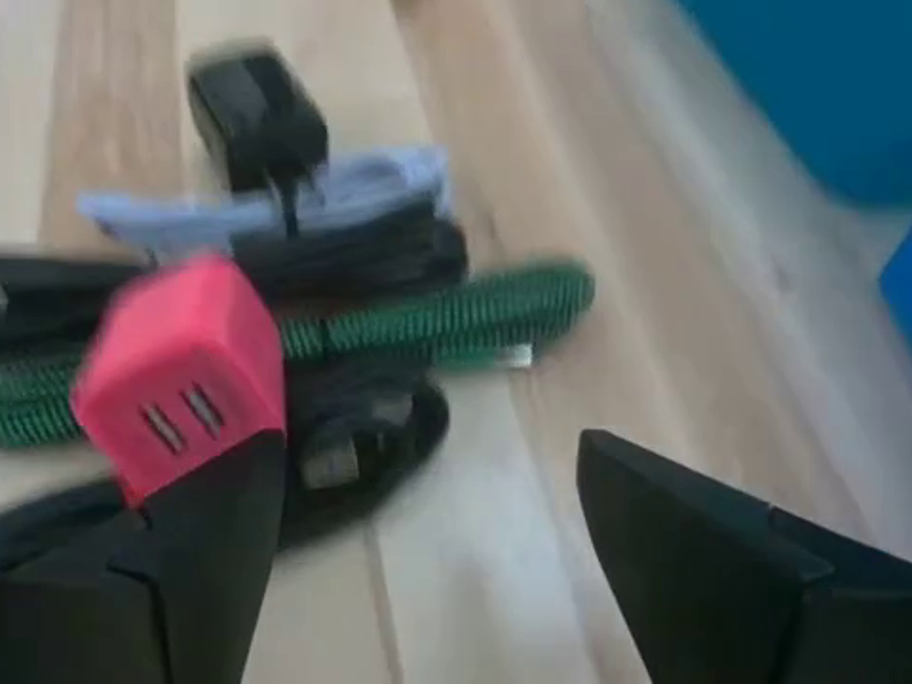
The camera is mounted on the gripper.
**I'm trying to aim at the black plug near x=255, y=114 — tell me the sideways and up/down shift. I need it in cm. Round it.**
left 5 centimetres, then up 6 centimetres

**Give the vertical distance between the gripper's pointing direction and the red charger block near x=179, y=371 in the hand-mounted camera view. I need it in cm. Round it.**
up 1 centimetre

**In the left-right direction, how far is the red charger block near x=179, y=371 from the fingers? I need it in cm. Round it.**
left 5 centimetres

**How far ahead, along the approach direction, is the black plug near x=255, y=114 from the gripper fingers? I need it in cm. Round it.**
10 centimetres

